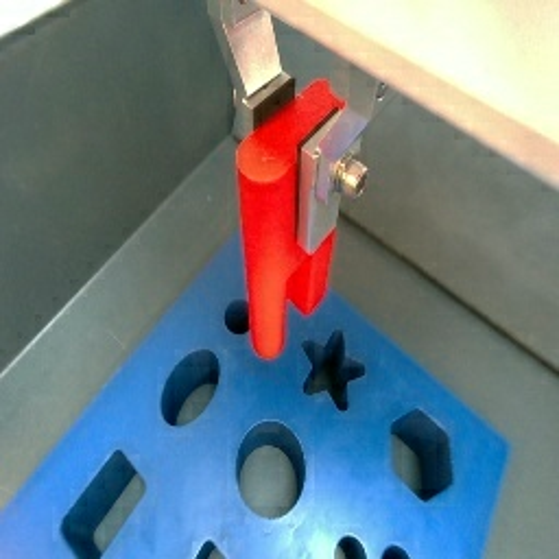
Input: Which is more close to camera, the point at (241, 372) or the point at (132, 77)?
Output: The point at (241, 372)
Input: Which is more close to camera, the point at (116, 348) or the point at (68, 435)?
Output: The point at (68, 435)
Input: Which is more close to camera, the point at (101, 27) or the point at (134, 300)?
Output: The point at (101, 27)
